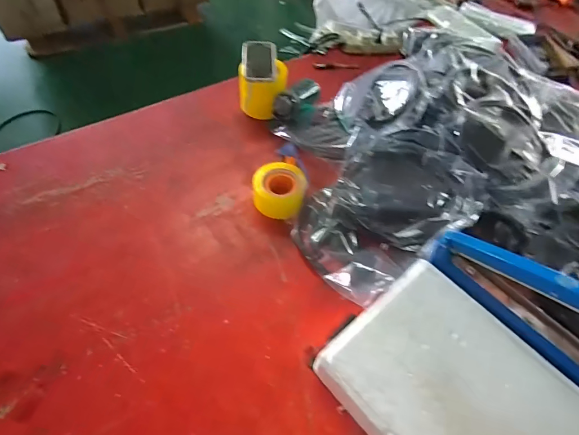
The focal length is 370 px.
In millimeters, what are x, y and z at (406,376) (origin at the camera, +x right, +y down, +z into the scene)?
(177, 238, 551)

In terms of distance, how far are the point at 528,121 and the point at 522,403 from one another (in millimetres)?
626

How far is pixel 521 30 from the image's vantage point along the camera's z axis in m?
1.263

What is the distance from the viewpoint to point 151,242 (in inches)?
29.99

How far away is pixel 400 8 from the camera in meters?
1.475

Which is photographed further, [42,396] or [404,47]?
[404,47]

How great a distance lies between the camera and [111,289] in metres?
0.688

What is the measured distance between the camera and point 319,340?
25.50 inches

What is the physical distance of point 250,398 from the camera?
1.938ft

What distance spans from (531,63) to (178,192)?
3.758 feet

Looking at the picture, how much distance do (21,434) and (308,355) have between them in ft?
1.454

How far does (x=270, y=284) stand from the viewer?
70.8 centimetres

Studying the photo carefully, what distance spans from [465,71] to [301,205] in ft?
1.754

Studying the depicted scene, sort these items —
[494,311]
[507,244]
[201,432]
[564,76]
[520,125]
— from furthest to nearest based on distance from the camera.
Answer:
[564,76] → [520,125] → [507,244] → [494,311] → [201,432]

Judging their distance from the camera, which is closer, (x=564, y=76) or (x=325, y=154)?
(x=325, y=154)

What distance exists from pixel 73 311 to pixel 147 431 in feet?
0.827

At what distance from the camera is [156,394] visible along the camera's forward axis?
1.895 feet

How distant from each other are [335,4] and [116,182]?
113.8 cm

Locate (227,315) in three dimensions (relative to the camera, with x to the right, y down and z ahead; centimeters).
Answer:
(-11.4, 17.9, 66.9)

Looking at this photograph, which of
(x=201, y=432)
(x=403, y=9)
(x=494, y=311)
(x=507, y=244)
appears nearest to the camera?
(x=201, y=432)

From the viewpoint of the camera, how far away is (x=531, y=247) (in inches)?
29.13

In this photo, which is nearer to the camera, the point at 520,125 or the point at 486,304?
the point at 486,304

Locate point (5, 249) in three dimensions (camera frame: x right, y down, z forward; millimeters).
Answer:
(-549, 61, 707)
